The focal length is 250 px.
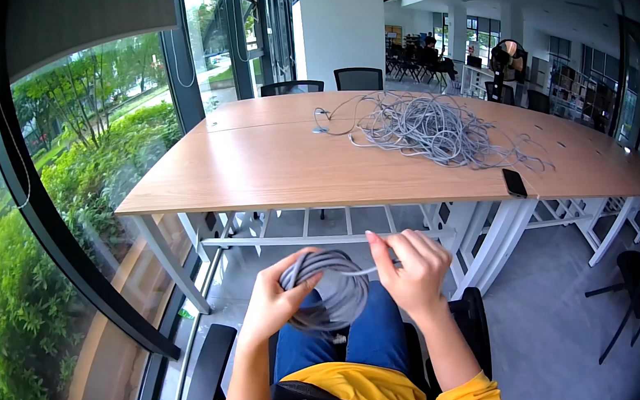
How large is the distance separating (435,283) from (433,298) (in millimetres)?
22

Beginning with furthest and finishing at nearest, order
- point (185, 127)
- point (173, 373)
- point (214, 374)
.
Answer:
1. point (185, 127)
2. point (173, 373)
3. point (214, 374)

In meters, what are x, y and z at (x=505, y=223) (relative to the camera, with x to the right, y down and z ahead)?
(0.690, 0.080, 0.756)

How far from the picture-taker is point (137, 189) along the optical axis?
0.743m

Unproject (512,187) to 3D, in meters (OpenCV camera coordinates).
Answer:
(0.577, -0.043, 0.600)

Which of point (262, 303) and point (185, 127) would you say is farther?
point (185, 127)

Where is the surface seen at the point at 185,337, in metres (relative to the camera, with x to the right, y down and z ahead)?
(-0.677, 0.686, 1.004)

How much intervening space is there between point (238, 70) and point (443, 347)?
269.8cm

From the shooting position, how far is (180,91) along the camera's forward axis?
1.229 m

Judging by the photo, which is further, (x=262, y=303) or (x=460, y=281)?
(x=460, y=281)

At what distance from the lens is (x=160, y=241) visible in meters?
0.867

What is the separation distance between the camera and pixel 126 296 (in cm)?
98.1

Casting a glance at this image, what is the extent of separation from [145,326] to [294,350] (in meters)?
0.783

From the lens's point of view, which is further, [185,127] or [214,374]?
[185,127]

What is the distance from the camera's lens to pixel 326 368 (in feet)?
1.506

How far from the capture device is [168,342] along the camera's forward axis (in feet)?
3.039

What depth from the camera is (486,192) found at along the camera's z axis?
0.637 metres

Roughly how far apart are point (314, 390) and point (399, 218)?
1784 mm

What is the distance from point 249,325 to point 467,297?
551mm

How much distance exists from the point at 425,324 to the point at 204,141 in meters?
1.138

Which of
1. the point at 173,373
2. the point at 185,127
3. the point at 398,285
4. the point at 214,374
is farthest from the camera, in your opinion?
the point at 185,127

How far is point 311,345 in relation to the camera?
0.537m

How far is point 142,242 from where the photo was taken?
4.168 feet
